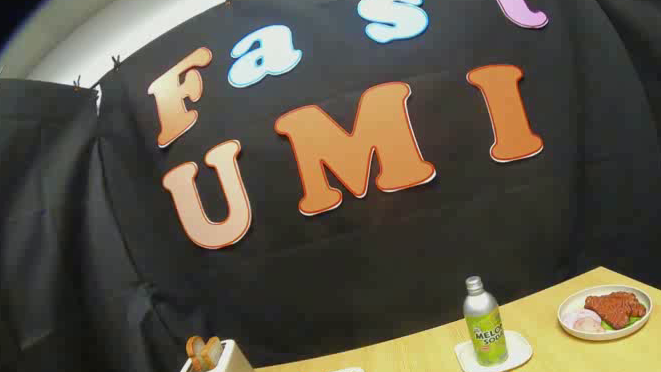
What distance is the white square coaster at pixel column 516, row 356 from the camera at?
43.0 cm
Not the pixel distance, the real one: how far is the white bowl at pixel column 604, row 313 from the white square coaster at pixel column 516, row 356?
19.8 cm
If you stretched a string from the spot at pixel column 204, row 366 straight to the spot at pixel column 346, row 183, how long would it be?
58.1 cm
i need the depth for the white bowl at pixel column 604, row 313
39.5 cm
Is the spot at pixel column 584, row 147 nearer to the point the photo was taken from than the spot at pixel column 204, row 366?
No
